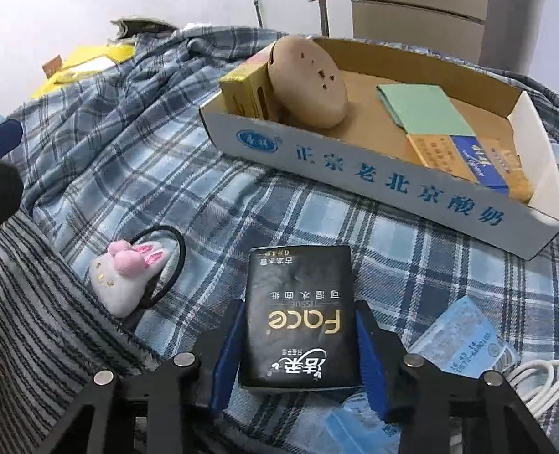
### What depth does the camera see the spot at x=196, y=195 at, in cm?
18.6 centimetres

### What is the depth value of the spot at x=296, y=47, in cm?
17.5 centimetres

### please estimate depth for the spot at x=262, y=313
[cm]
11.1 centimetres

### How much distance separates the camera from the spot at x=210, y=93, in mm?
292 millimetres

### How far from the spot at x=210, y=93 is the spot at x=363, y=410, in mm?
323 millimetres

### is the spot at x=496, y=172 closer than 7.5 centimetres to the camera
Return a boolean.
false

